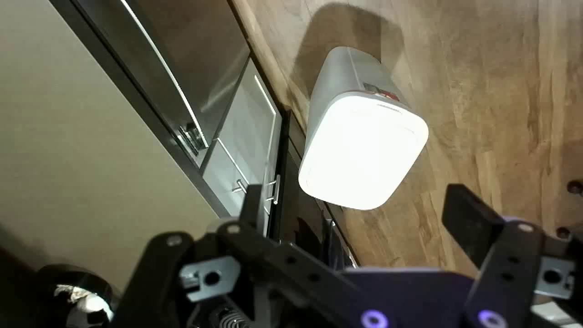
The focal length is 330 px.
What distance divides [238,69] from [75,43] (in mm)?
652

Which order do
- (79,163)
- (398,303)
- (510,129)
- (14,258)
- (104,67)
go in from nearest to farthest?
(398,303) < (104,67) < (79,163) < (14,258) < (510,129)

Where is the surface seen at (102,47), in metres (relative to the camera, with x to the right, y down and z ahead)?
(-0.308, -0.189, 0.538)

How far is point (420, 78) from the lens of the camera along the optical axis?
1461 millimetres

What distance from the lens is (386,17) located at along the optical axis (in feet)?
4.326

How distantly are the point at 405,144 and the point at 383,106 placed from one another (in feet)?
0.458

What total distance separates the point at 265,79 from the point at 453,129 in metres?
0.923

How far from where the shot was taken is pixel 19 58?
51.5 cm

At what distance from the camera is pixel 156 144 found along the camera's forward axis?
1.986ft

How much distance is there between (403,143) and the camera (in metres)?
0.968

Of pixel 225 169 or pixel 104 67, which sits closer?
pixel 104 67

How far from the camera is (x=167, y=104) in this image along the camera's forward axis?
2.155 feet

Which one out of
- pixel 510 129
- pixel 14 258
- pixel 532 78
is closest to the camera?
pixel 14 258

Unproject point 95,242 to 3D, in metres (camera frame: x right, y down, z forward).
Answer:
(-0.459, 0.180, 0.776)

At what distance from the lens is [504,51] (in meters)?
1.381

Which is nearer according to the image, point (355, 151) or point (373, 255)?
point (355, 151)

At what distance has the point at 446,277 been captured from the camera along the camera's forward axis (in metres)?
0.095

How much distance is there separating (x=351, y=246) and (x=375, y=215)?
12.31 inches

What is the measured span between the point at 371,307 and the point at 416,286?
0.081 feet

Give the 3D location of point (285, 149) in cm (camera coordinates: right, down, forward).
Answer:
(-3.1, -6.0, 127.5)

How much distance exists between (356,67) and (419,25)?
1.309ft

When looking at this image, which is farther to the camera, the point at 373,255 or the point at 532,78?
the point at 373,255

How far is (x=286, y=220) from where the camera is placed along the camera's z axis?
40.33 inches
